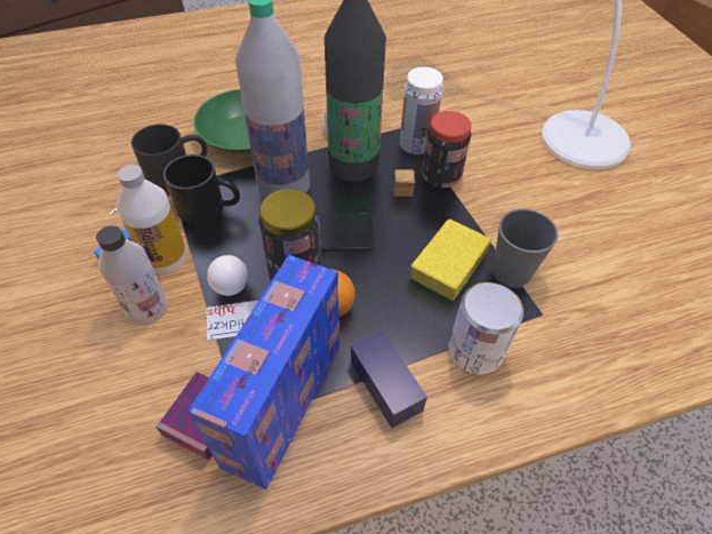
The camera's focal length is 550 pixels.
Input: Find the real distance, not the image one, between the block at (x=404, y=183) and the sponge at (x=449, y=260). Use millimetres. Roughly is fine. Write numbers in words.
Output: One hundred seventy-three millimetres
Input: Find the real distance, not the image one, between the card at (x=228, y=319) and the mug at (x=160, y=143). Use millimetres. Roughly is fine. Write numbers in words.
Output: Three hundred fifty-three millimetres
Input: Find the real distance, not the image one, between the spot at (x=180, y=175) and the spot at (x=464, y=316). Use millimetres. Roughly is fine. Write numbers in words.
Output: Five hundred ten millimetres
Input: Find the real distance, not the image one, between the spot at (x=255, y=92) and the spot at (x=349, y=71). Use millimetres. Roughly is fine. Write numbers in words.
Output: One hundred thirty-six millimetres
